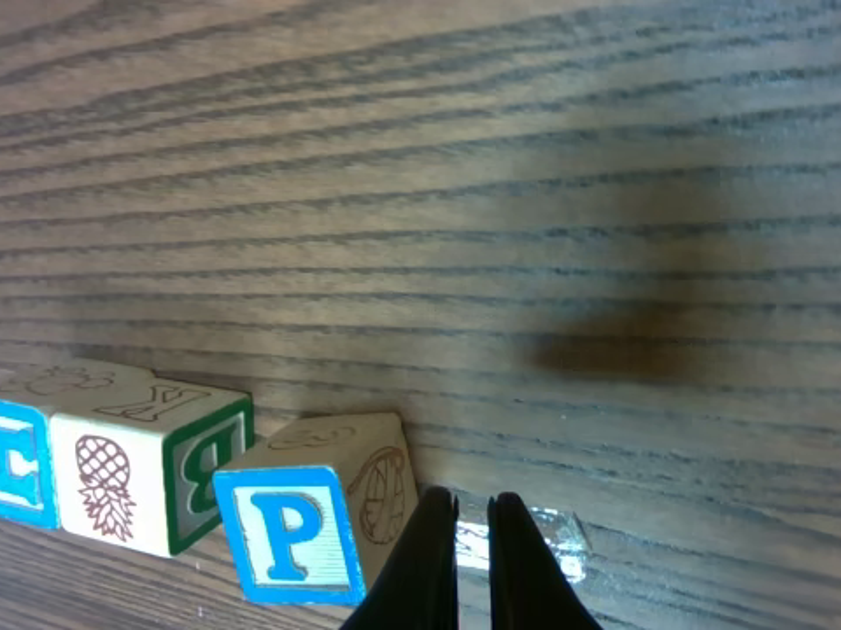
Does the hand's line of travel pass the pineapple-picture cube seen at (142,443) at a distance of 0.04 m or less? no
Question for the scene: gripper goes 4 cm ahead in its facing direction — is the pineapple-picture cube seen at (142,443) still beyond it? no
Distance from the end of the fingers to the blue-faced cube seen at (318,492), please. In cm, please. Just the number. 3.7
